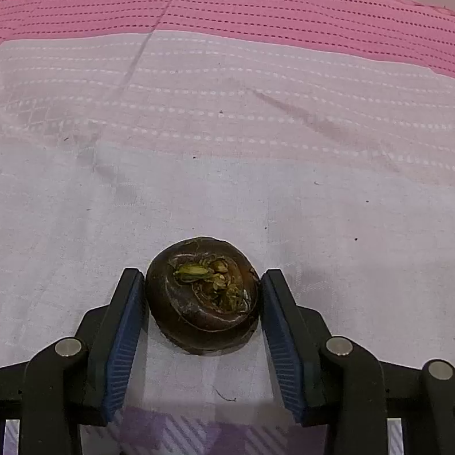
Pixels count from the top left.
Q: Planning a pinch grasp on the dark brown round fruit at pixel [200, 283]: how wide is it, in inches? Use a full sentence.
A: From the image, the width of the dark brown round fruit at pixel [200, 283] is estimated at 1.4 inches.
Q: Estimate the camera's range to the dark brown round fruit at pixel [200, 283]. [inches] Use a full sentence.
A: In camera coordinates, the dark brown round fruit at pixel [200, 283] has a depth of 4.2 inches.
